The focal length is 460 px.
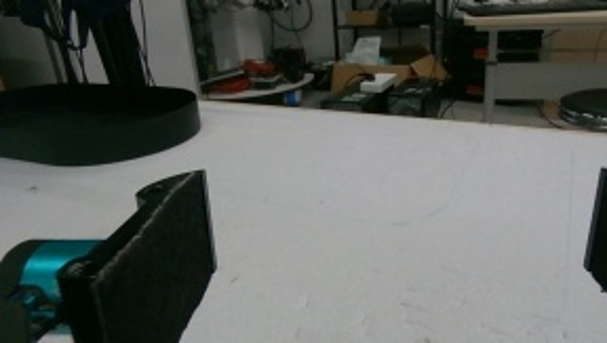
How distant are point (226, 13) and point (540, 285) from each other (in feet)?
8.94

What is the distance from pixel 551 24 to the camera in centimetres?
121.5

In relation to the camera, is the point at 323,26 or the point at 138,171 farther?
the point at 323,26

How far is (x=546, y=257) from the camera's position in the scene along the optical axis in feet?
0.70

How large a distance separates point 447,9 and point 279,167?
119.36 inches

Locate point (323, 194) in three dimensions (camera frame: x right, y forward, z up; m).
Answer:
(0.014, 0.306, -0.015)

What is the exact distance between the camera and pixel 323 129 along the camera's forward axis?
1.438ft

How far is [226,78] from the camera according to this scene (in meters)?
2.65

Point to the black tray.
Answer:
(68, 120)

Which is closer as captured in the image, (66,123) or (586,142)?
(586,142)

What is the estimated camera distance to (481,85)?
107.14 inches

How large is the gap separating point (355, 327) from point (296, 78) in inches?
113.31

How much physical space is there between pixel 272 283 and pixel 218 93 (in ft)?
7.99

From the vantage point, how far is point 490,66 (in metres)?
1.69

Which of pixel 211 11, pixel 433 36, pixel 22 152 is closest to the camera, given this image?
pixel 22 152

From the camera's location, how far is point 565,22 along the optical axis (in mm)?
1209

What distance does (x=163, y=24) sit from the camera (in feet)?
6.88

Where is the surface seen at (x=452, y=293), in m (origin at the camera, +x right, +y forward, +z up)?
(0.067, 0.199, -0.055)
